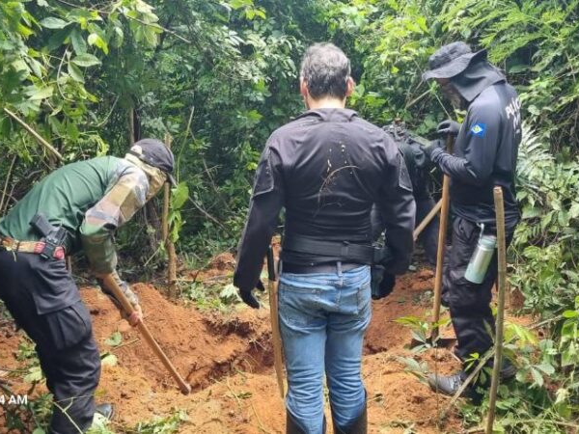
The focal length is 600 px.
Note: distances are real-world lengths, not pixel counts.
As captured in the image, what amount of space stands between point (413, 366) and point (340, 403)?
0.73 meters

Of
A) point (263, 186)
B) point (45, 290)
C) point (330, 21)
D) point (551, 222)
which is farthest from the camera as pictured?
point (330, 21)

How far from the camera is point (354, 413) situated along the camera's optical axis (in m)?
2.92

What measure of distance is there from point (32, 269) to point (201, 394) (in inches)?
55.6

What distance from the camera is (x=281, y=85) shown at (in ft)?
22.1

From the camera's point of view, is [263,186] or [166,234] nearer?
[263,186]

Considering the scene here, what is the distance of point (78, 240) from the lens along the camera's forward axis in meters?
3.31

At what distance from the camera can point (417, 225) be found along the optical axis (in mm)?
5569

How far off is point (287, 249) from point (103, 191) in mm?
1212

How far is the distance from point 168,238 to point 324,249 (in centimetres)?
266

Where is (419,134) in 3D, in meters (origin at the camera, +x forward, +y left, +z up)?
(5.95, -1.29, 0.82)

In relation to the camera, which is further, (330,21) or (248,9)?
(330,21)

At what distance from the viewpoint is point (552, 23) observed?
4.88 m

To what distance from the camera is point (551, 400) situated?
3470mm

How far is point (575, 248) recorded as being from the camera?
4.25 metres

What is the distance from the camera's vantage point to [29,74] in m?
3.04

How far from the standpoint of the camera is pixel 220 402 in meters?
3.73

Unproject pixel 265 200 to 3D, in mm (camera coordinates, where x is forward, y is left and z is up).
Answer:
(2639, 105, 75)

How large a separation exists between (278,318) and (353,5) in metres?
4.84

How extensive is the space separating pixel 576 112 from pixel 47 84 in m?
3.89

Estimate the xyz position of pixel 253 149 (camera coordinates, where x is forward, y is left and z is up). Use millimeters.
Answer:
(6874, 417, 772)

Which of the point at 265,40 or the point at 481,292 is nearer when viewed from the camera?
the point at 481,292

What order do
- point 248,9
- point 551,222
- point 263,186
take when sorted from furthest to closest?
point 248,9 > point 551,222 > point 263,186
